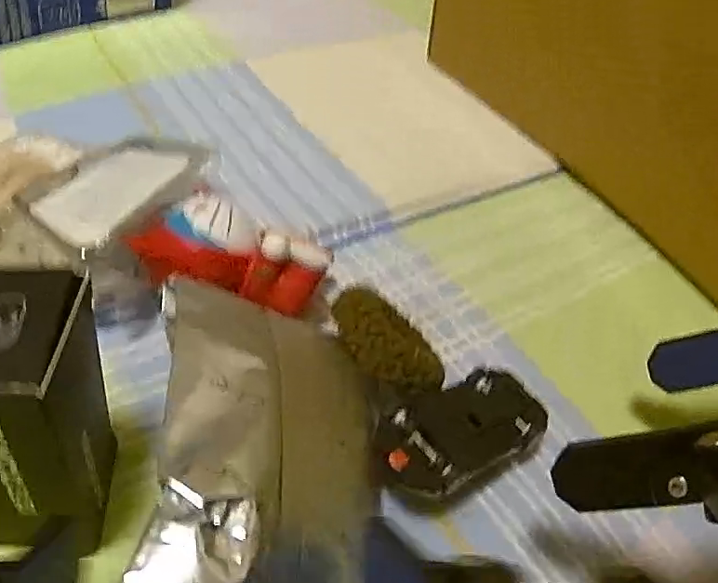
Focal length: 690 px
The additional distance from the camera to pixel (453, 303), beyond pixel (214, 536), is 6 inches.
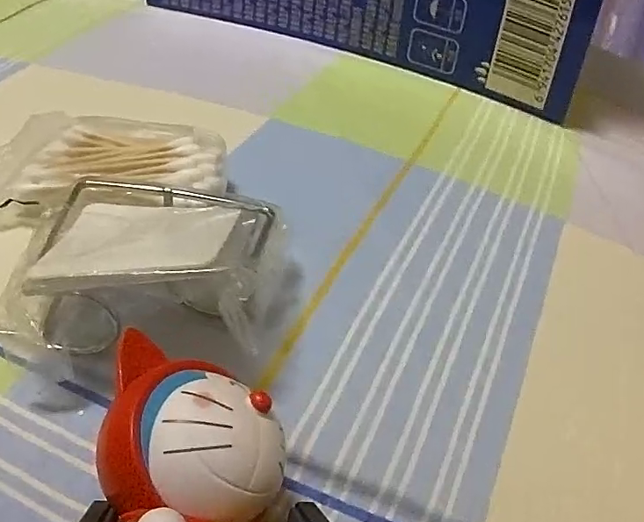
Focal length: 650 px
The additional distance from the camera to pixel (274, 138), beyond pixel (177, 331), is 4 inches.
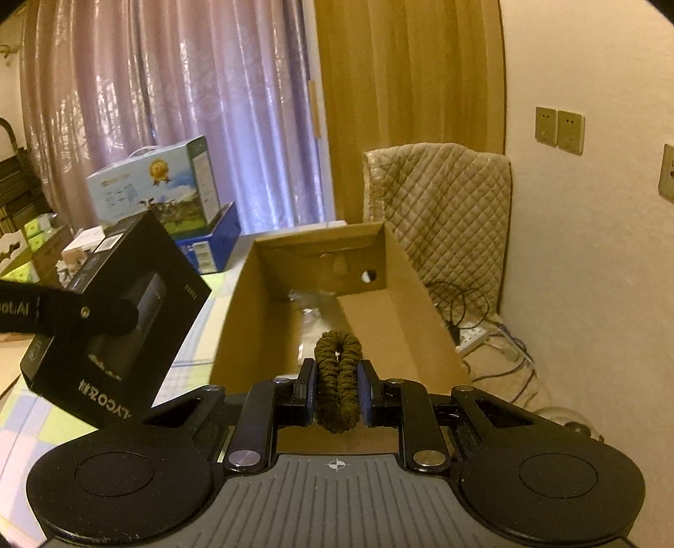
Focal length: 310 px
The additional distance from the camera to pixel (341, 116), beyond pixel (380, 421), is 23 inches.
